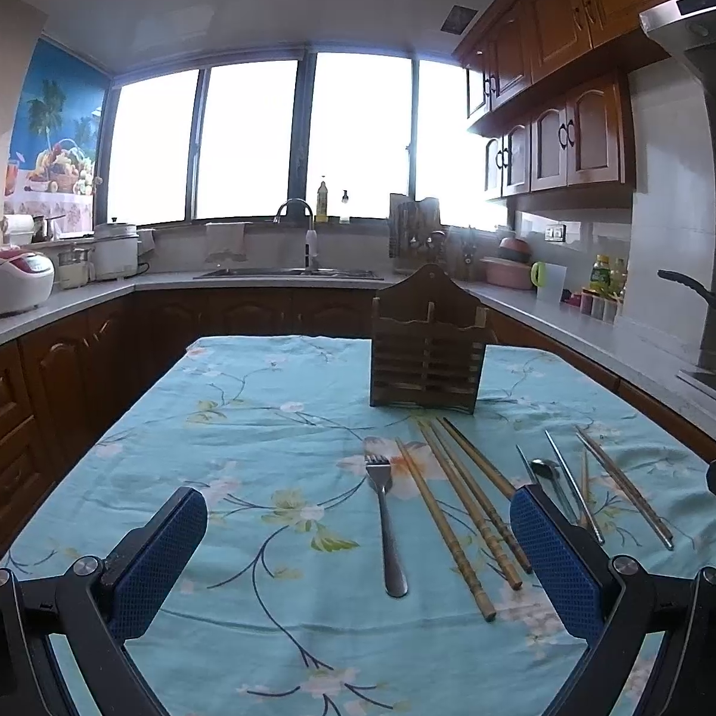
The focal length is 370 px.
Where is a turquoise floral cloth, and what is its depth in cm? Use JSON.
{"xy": [279, 651], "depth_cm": 16.3}
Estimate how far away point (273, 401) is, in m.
0.472
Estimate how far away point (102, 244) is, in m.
1.426
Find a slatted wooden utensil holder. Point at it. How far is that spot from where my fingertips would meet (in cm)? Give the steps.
Where the fingertips would meet: at (355, 479), depth ~ 13.1 cm
Slatted wooden utensil holder: at (428, 334), depth ~ 43.9 cm
Forward = object depth - fingertip depth = 43.9 - 13.1 = 30.8 cm
Right of the fingertips ~ 8.8 cm
Down from the fingertips ~ -9.4 cm
Total distance = sqrt(forward**2 + right**2 + down**2) = sqrt(30.8**2 + 8.8**2 + (-9.4)**2) = 33.4 cm
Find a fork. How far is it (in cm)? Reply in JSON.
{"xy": [378, 465], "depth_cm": 34.0}
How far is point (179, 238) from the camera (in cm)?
177.9
